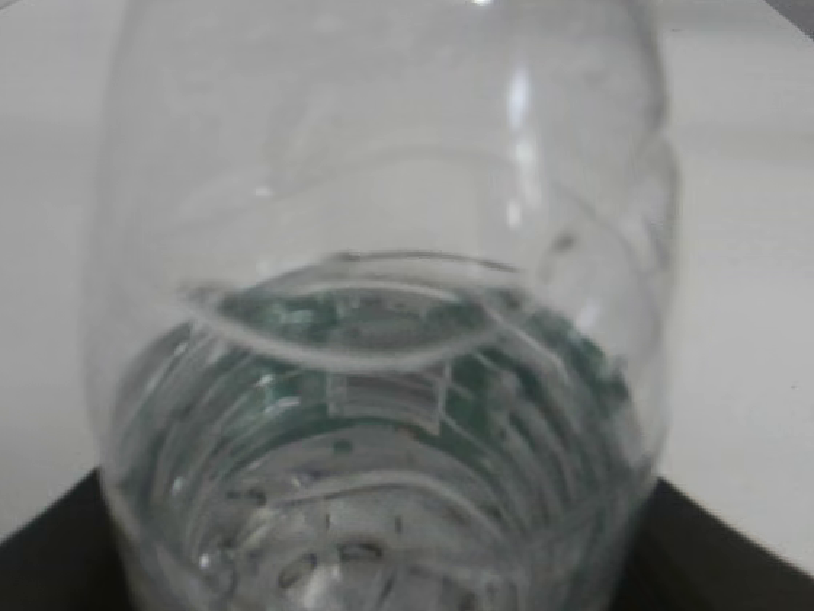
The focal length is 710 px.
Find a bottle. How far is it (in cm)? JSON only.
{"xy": [380, 265], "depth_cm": 25.0}
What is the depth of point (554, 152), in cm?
32.5
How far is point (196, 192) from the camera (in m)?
0.29
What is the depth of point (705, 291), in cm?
25.2
